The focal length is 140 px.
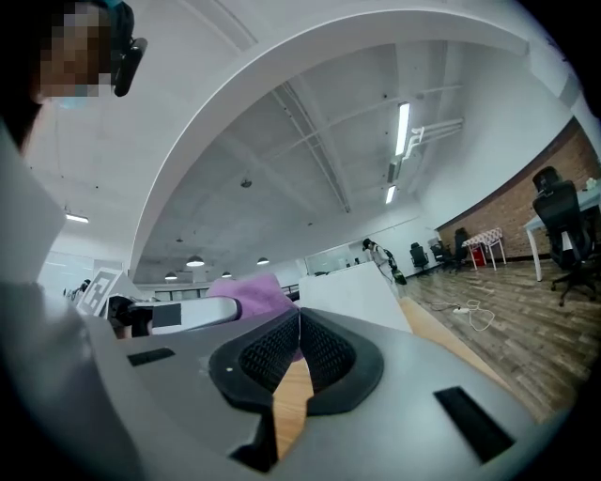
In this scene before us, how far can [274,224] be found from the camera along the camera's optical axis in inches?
233.77

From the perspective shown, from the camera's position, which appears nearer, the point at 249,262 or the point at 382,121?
the point at 382,121

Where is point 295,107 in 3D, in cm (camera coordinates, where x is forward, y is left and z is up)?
(178.5, 6.4, 210.6)

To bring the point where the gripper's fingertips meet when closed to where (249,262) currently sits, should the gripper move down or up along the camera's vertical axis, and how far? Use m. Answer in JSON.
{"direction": "down", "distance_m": 1.174}

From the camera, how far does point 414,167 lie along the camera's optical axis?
2.846 m

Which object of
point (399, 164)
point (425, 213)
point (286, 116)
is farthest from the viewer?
point (425, 213)

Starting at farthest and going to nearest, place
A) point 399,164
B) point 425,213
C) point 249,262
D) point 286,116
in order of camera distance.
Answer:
point 249,262, point 425,213, point 399,164, point 286,116

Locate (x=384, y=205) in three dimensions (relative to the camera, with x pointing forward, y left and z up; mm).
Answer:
(5612, -3753, 1487)

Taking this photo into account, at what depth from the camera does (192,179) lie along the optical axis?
2654 millimetres

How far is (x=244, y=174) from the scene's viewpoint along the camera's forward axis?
119.97 inches

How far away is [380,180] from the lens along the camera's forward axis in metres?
4.339

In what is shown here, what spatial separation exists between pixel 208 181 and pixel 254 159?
1255mm

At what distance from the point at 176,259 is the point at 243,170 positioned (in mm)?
5992

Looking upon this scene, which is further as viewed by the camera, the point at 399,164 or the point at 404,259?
the point at 404,259

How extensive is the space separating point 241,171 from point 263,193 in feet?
3.277

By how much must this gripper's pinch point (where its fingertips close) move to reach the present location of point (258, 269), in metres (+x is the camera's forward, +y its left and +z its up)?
(6.707, 2.011, -1.447)

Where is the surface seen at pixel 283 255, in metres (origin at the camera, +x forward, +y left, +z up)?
(6.754, 0.780, -0.774)

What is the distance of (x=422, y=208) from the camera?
4.729 metres

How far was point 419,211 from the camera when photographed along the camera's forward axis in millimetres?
4832

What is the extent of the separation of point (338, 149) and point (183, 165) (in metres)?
3.036

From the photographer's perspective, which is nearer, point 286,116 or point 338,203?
point 286,116

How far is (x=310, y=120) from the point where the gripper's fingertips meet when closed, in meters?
2.766

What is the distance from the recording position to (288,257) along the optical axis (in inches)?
261.95

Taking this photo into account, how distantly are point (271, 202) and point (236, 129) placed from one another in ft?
8.333

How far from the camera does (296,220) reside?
6128 mm

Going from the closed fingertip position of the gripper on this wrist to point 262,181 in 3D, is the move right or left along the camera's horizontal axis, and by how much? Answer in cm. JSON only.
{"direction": "left", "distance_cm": 94.2}

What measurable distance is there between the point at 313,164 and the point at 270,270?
16.696 feet
